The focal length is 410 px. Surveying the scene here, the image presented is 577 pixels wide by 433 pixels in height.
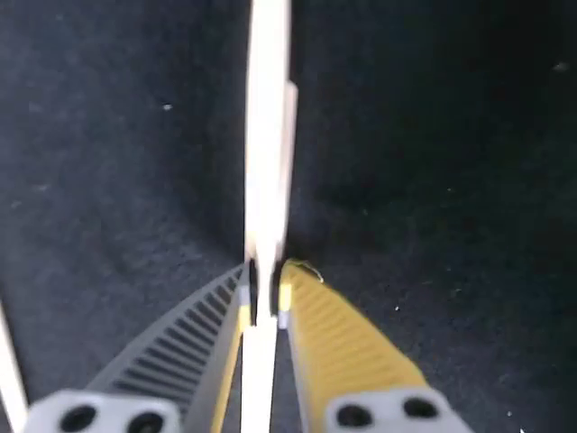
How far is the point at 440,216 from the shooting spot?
0.463 ft

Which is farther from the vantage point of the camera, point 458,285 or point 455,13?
point 458,285

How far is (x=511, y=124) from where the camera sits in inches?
4.92

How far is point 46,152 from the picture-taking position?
0.448 ft

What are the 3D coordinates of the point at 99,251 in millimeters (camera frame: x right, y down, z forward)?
(-72, 12, 157)

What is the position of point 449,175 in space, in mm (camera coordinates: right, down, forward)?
(53, -14, 134)

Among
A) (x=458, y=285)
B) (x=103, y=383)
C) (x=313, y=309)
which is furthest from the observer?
(x=458, y=285)

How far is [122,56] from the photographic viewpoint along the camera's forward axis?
12.2 centimetres

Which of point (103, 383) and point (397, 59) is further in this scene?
point (397, 59)

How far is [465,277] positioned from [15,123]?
0.539ft

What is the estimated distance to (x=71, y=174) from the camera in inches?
5.54

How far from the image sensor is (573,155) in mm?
129

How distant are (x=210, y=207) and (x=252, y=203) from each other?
0.058 ft

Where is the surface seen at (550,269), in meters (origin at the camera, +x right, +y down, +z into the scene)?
(0.096, 0.018, 0.149)

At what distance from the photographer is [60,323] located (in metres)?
0.17

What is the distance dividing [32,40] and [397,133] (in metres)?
0.11

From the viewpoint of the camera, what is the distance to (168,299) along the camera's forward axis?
16.7cm

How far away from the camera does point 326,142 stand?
131 mm

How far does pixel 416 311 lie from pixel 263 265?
0.07 m

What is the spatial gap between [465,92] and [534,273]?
0.246ft

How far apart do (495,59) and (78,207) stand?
0.472 ft

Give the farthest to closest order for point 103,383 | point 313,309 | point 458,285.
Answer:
1. point 458,285
2. point 313,309
3. point 103,383

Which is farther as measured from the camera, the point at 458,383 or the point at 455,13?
the point at 458,383
